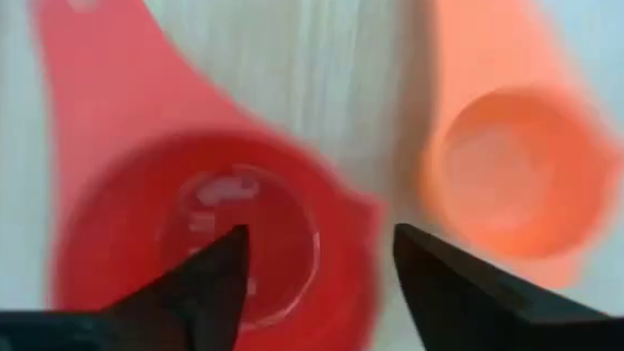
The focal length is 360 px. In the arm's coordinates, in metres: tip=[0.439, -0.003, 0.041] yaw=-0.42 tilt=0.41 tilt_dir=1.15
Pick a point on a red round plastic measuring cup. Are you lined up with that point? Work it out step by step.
Red round plastic measuring cup: at (282, 233)
Going straight down, the gripper lands at: (311, 227)
Offset right in the image ≈ -0.012 m
Offset up in the image ≈ -0.002 m
Image right, in the arm's axes = (cos(yaw), sin(yaw)) = (cos(-0.42), sin(-0.42)) = (0.913, -0.408)
Image up, in the arm's axes = (-sin(yaw), cos(yaw)) = (0.408, 0.913)
Move = offset right × image right + offset up × image up = -0.012 × (0.913, -0.408) + (-0.002) × (0.408, 0.913) = (-0.012, 0.003) m
New position = tip + move = (0.439, -0.003) + (-0.012, 0.003) = (0.427, 0.000) m
Distance to move = √((-0.012)² + 0.003²) = 0.012 m
Lined up (within 0.02 m)? 0.012 < 0.02, so yes
